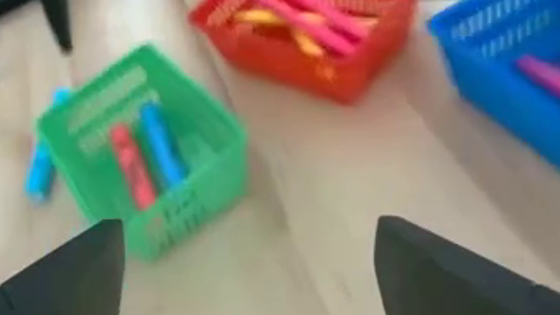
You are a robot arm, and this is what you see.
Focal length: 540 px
**Question:** Is the green basket at (145,157) left or right of the gripper, and by how much? Answer in a sentence.
**Answer:** Laterally, the green basket at (145,157) lies away from the gripper tips by 5.6cm to the left.

**Question:** Along the approach axis, how far is the green basket at (145,157) ahead of the jaws? Answer in a sentence.
**Answer:** Moving straight along its axis, the tool tip reaches the level of the green basket at (145,157) after 30.2cm.

